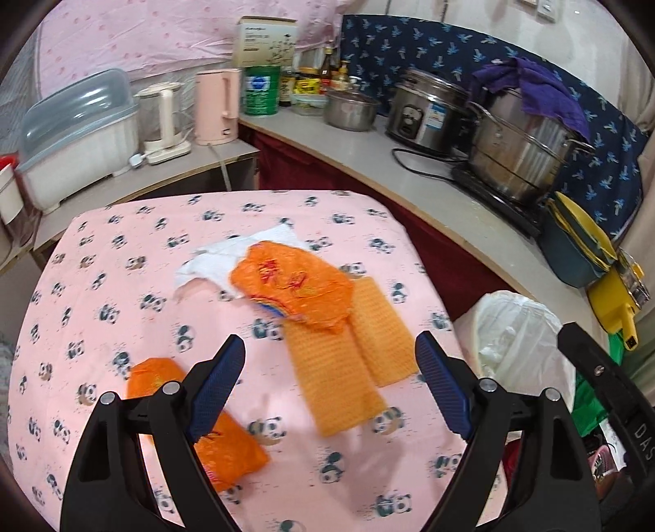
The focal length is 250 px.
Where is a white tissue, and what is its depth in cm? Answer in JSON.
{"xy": [215, 261], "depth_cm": 27.2}
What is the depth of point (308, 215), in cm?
41.7
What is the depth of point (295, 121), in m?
0.72
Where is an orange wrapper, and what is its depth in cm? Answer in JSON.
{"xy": [294, 283], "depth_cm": 27.3}
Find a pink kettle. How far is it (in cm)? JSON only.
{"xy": [217, 87], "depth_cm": 53.2}
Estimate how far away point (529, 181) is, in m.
0.43
